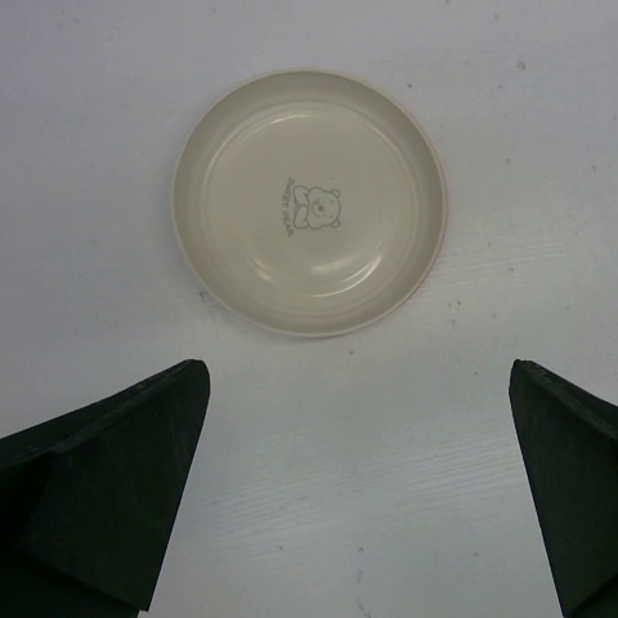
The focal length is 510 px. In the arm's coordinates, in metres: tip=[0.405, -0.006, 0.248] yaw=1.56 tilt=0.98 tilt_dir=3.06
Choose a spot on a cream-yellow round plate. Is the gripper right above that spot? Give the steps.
Cream-yellow round plate: pixel (309, 186)
Spot straight below the gripper: (338, 365)
Error right in the picture ≈ -0.023 m
Error up in the picture ≈ 0.139 m
Picture right, in the arm's axes = (cos(yaw), sin(yaw)) = (cos(1.56), sin(1.56)) = (0.011, 1.000)
Picture up, in the arm's axes = (-sin(yaw), cos(yaw)) = (-1.000, 0.011)
Move = error right × picture right + error up × picture up = -0.023 × (0.011, 1.000) + 0.139 × (-1.000, 0.011) = (-0.139, -0.021) m
Goal = tip + move = (0.405, -0.006) + (-0.139, -0.021) = (0.266, -0.027) m
Distance to move = √((-0.139)² + (-0.021)²) = 0.141 m
Lined up (within 0.02 m)? 0.141 ≥ 0.02, so no
